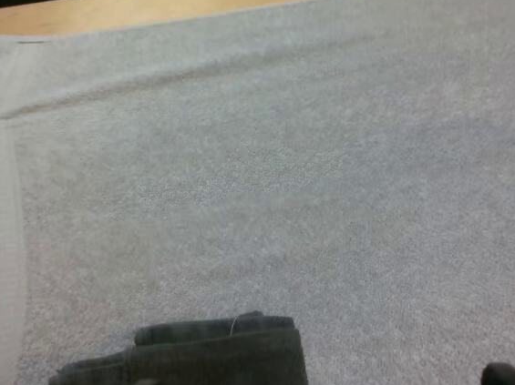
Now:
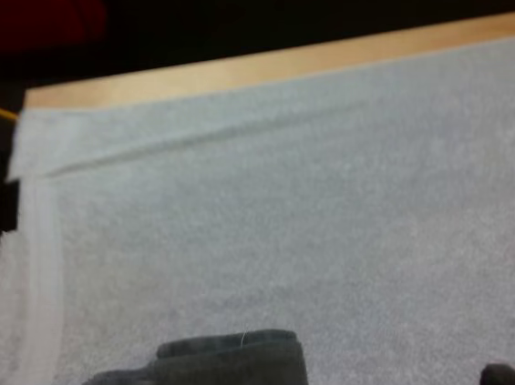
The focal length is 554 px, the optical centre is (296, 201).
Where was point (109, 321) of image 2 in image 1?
[80, 293]
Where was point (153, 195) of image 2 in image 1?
[125, 143]
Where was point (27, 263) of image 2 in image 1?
out of view
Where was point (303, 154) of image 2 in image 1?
[298, 97]
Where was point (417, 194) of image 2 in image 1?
[427, 147]
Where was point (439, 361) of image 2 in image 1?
[450, 342]
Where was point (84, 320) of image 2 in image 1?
[50, 292]
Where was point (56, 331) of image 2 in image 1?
[19, 305]
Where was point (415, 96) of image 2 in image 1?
[427, 28]
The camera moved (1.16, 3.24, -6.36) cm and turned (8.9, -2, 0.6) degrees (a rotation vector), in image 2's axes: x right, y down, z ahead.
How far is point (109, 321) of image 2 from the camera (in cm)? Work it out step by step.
Match in image 1: (80, 293)
Lens distortion: small
Without the rotation = (80, 293) rotated by (-8.9, 2, -0.6) degrees = (96, 385)
Disparity in y = 385 - 321 = 64 px
Pixels from centre = 385 - 201 = 184 px
Depth = (focal length · move down - pixels from centre · move ahead) / disparity = (554 · 3.24 - 184 · (-6.36)) / 64 = (1794.96 - (-1170.24)) / 64 = 2965.2 / 64 = 46.3 cm
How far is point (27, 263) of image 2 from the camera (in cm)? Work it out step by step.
Match in image 1: out of view, so can't triangulate
Depth ≈ 49.8 cm
